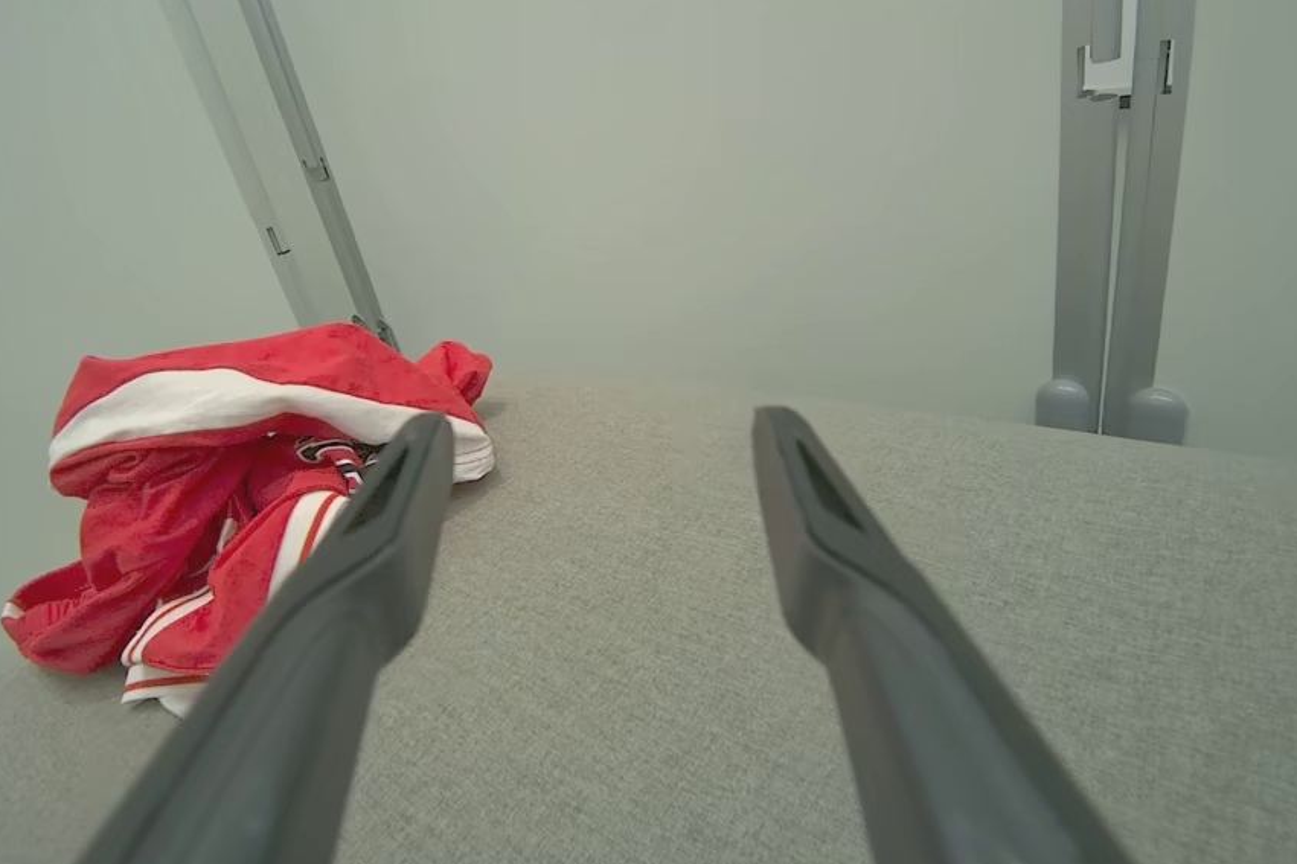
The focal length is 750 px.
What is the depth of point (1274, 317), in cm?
51.8
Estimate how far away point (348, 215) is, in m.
1.207
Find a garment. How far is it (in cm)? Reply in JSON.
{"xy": [218, 438], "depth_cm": 34.5}
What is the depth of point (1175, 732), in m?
0.215
